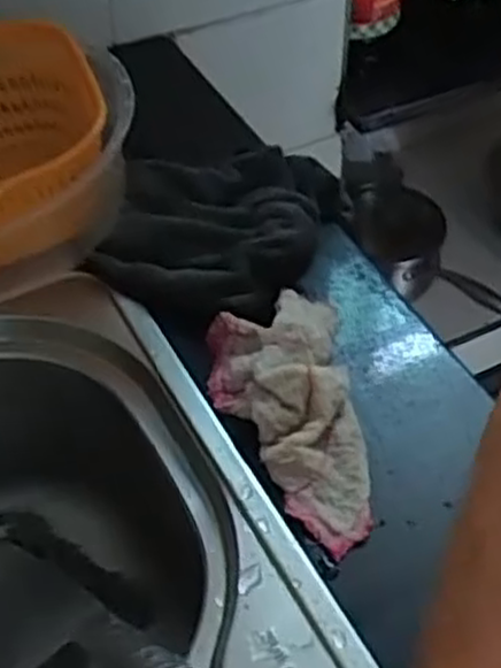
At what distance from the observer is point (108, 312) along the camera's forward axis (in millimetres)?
592

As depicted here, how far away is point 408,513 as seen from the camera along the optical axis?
484mm

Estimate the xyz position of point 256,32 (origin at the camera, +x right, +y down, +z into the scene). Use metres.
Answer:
(0.007, -0.306, 0.927)

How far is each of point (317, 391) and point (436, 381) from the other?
9.1cm

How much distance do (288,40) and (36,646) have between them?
697 mm

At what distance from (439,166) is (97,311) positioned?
114.7cm

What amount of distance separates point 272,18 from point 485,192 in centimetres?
84.6

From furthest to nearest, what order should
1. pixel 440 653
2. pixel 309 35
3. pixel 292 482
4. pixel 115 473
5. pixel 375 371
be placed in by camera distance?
pixel 309 35 > pixel 115 473 > pixel 375 371 > pixel 292 482 > pixel 440 653

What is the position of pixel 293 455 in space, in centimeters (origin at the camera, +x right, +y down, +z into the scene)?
(2.4, 6.9, 49.0)

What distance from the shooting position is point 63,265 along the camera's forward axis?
59.8cm

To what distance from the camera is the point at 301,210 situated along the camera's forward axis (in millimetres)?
593

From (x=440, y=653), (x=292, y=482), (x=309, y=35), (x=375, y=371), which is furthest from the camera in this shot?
(x=309, y=35)

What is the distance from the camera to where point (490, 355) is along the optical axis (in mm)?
1548

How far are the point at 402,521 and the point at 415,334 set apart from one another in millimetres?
150

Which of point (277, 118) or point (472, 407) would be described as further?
point (277, 118)

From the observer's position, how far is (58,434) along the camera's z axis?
0.659m

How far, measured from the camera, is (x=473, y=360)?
1542 millimetres

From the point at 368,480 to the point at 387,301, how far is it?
158 millimetres

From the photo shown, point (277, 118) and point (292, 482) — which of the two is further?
point (277, 118)

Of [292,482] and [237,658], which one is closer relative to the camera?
[237,658]

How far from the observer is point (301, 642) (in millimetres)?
429

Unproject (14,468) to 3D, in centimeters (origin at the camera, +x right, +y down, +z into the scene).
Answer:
(-17.9, 10.2, 66.8)

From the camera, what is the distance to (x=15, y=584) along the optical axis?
0.584m
